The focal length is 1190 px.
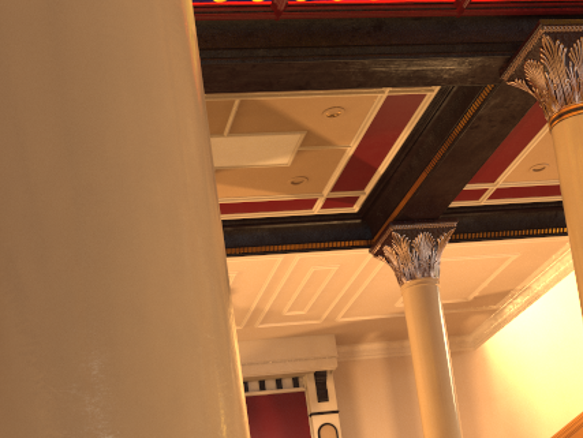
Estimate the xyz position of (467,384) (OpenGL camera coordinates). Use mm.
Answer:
(2467, -2235, -16527)

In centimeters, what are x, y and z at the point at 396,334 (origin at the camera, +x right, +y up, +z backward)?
(142, -153, -1618)

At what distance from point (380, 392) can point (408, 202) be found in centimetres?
589

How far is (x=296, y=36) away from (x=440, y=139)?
83.8 inches

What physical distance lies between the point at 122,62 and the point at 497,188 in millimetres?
10595

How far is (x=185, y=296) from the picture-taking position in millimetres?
1220

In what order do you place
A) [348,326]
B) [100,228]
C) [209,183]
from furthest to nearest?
[348,326] → [209,183] → [100,228]

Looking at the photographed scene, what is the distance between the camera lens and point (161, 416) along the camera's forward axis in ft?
3.75

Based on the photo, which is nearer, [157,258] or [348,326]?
[157,258]

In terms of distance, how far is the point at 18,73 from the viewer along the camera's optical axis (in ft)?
4.09

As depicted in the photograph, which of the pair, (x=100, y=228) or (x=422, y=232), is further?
(x=422, y=232)

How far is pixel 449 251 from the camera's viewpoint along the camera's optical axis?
13431mm

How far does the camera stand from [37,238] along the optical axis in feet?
3.88

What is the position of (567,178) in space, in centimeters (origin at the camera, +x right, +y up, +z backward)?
(181, 25, -824)

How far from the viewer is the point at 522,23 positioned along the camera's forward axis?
8721mm

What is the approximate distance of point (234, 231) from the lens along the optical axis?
448 inches

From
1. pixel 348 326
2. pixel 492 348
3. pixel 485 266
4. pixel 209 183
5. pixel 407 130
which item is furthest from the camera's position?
pixel 492 348

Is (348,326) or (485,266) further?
(348,326)

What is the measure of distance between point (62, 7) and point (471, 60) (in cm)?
756

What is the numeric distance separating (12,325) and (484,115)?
27.9ft

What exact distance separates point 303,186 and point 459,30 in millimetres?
2685

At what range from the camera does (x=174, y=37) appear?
136cm

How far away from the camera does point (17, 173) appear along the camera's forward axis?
1205 millimetres
